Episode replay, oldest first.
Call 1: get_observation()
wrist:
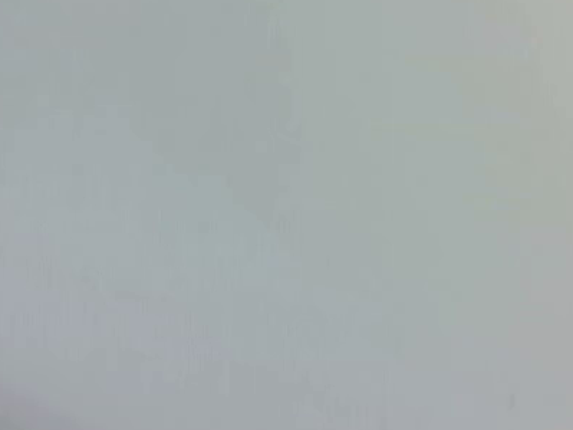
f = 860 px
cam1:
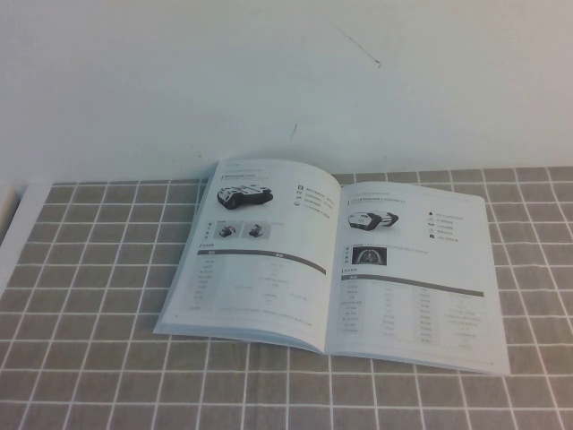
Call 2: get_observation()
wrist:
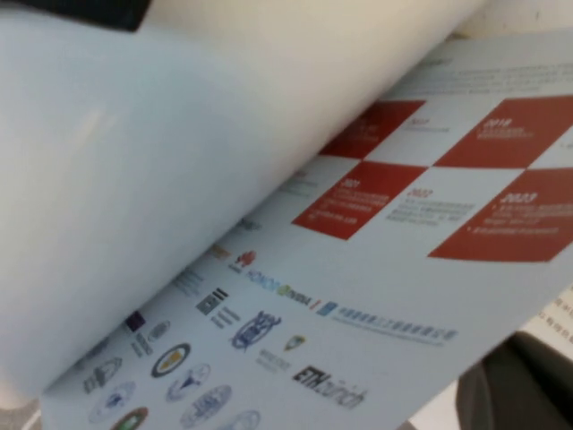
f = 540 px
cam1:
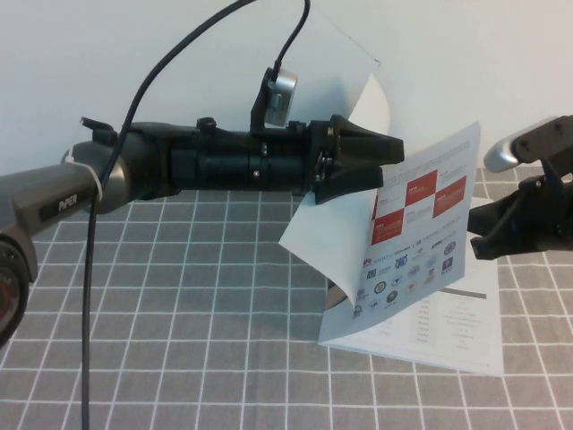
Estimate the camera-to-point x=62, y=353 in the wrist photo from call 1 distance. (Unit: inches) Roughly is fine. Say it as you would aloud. twenty-three inches
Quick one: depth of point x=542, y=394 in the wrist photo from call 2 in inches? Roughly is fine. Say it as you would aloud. three inches
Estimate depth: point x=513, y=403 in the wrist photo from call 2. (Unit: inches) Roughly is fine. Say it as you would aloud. three inches
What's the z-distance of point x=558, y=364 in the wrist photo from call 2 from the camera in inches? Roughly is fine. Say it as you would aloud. four inches
